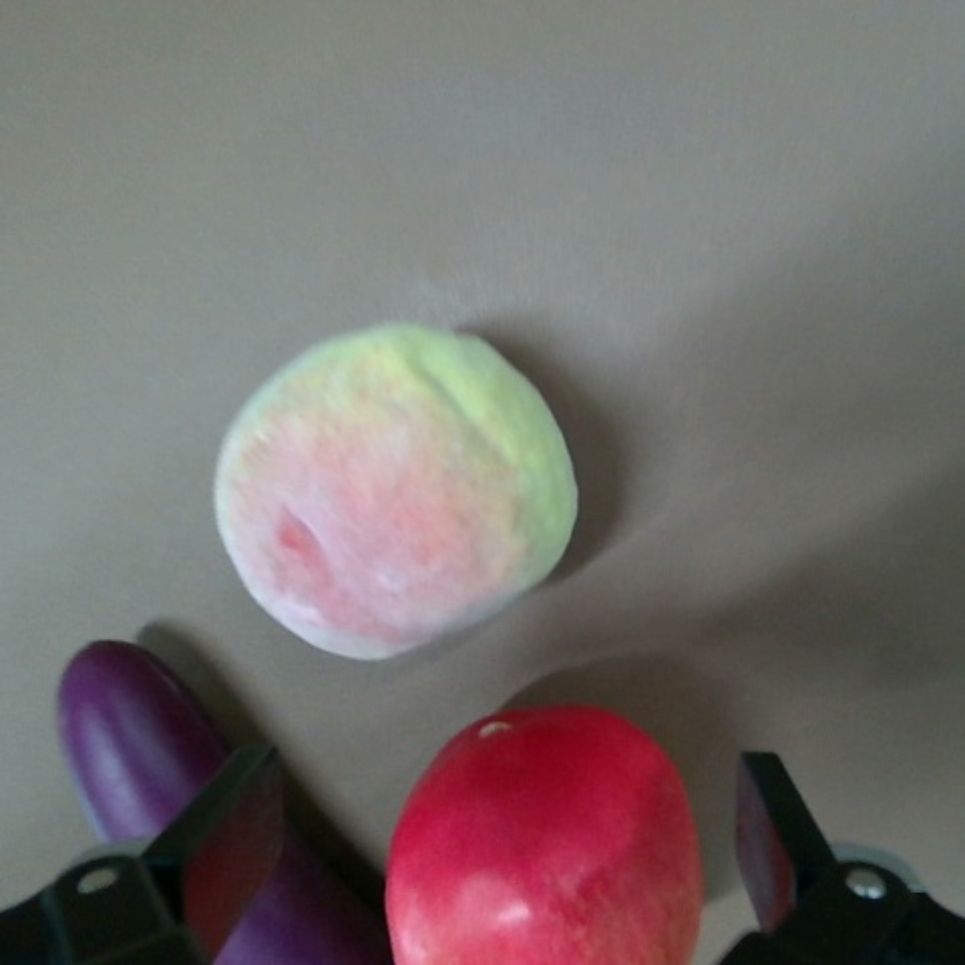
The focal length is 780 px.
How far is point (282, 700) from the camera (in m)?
0.235
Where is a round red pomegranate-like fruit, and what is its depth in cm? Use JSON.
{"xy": [549, 837], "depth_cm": 15.3}
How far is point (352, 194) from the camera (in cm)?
20.8
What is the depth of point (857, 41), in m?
0.181
